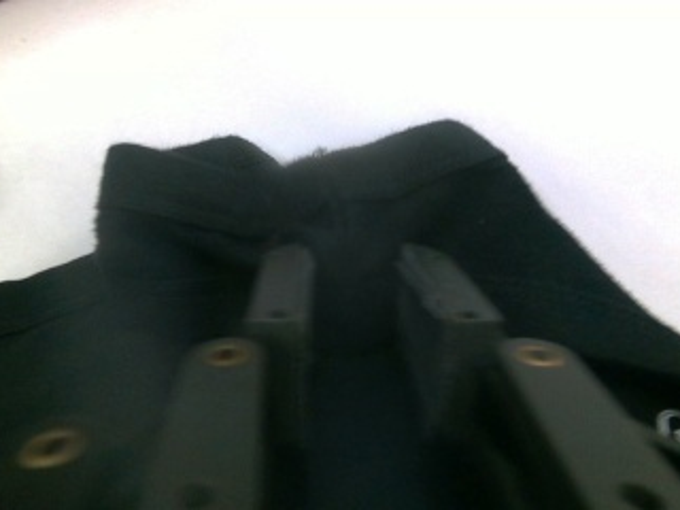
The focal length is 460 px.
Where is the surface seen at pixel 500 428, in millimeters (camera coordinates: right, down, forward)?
(23, 25, 68)

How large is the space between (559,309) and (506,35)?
11.8 centimetres

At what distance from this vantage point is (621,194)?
13.3 cm

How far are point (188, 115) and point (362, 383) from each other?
0.369 ft

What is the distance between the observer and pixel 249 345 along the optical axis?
72mm

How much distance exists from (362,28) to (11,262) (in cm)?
14.3

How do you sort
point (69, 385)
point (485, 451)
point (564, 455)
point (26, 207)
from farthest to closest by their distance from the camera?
point (26, 207) → point (69, 385) → point (485, 451) → point (564, 455)

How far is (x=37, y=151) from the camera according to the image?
150mm

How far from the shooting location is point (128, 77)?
168 millimetres

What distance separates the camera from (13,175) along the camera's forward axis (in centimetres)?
14.5

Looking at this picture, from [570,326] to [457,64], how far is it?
10.6 cm

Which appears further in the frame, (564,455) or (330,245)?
(330,245)

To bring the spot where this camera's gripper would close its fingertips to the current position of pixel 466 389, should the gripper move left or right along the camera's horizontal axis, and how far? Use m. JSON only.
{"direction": "right", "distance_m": 0.019}

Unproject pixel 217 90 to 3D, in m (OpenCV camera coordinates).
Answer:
(-0.044, -0.059, 0.162)

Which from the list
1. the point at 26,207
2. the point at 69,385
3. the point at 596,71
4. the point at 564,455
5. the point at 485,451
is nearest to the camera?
the point at 564,455

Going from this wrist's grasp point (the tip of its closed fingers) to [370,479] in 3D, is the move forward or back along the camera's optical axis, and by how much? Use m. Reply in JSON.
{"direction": "back", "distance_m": 0.031}

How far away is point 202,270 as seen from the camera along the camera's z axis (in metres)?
0.114

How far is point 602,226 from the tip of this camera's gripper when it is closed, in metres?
0.072

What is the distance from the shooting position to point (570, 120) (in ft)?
0.486

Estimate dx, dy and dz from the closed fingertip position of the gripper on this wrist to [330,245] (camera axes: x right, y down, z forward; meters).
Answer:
(-0.004, -0.008, -0.003)

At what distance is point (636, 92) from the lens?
0.501 feet

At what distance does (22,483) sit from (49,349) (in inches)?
2.25

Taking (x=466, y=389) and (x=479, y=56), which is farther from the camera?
(x=479, y=56)

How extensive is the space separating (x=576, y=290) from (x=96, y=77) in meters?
0.174

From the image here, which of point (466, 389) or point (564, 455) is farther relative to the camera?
point (466, 389)

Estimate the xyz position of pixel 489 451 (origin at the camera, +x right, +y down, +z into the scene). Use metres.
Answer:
(0.023, 0.030, 0.071)

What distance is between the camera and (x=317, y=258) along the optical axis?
10.8cm
